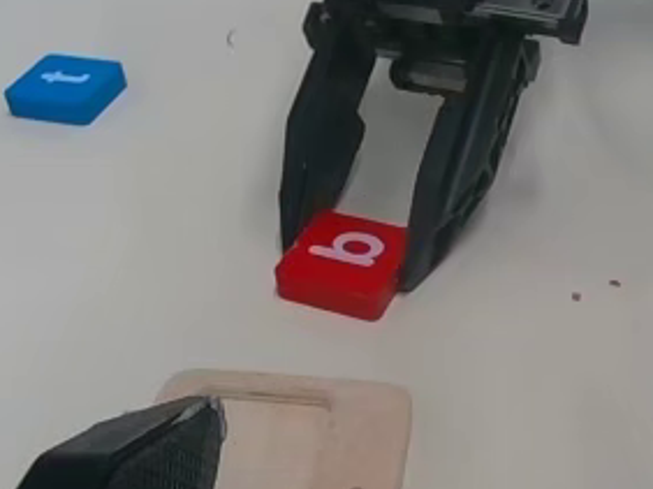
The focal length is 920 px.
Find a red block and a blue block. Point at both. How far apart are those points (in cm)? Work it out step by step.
Red block: at (346, 258), depth ~ 24.5 cm
Blue block: at (68, 89), depth ~ 31.2 cm
Offset across the image ~ 12.3 cm
Depth offset = 31.2 - 24.5 = 6.7 cm
Distance = sqrt(offset across the image**2 + depth offset**2) = sqrt(12.3**2 + 6.7**2) = 14.0 cm
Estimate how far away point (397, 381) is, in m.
0.22
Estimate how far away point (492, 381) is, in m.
0.23
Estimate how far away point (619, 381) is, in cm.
22.5
